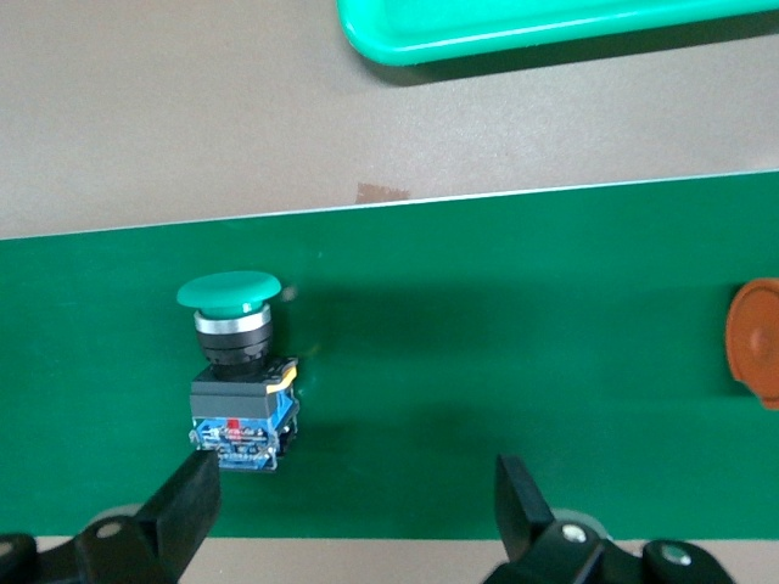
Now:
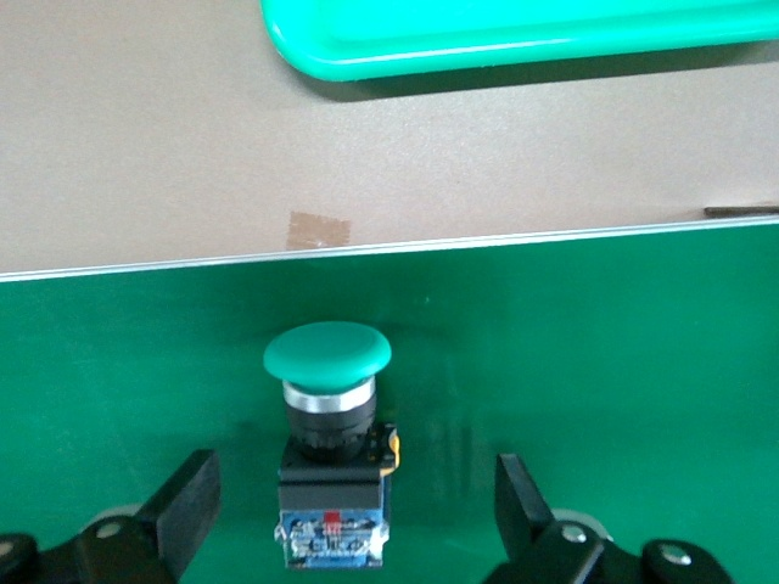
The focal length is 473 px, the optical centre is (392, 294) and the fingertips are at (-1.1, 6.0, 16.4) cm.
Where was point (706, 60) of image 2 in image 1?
[749, 29]
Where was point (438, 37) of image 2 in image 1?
[488, 24]
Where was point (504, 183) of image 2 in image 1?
[549, 153]
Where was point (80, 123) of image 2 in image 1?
[189, 113]
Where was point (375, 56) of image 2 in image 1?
[433, 42]
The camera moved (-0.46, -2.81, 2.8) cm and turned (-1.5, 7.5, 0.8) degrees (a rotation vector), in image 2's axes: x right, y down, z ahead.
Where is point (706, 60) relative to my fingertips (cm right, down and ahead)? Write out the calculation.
Same point in image 1: (749, 29)
Lens distortion: small
Corrected for the turn = (749, 29) rotated by (1.5, -7.5, -0.8) degrees = (661, 31)
Disparity in x = 661 - 706 = -45 px
Pixels from centre = 661 - 392 = 269 px
Depth = (focal length · move right - pixels from centre · move ahead) / disparity = (473 · (-0.46) - 269 · 2.8) / (-45) = (-217.58 - 753.2) / (-45) = -970.78 / (-45) = 21.6 cm
Right of the camera ≈ 14.5 cm
Down from the camera ≈ -10.8 cm
From the fingertips = (right, down, depth) - fingertips = (14.5, -10.8, 21.6) - (-1.1, 6.0, 16.4) = (15.6, -16.8, 5.2) cm
Is that point where the fingertips would close? no
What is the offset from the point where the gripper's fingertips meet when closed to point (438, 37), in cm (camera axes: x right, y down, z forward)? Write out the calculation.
Same point in image 1: (488, 24)
Lens distortion: small
Corrected for the turn = (488, 24) rotated by (1.5, -7.5, -0.8) degrees = (422, 11)
Disparity in y = 11 - 37 = -26 px
Pixels from centre = 11 - 294 = -283 px
Depth = (focal length · move down - pixels from centre · move ahead) / disparity = (473 · (-2.81) - (-283) · 2.8) / (-26) = (-1329.13 - (-792.4)) / (-26) = -536.73 / (-26) = 20.6 cm
Right of the camera ≈ 2.0 cm
Down from the camera ≈ -11.3 cm
From the fingertips = (right, down, depth) - fingertips = (2.0, -11.3, 20.6) - (-1.1, 6.0, 16.4) = (3.1, -17.3, 4.2) cm
Is that point where the fingertips would close? no
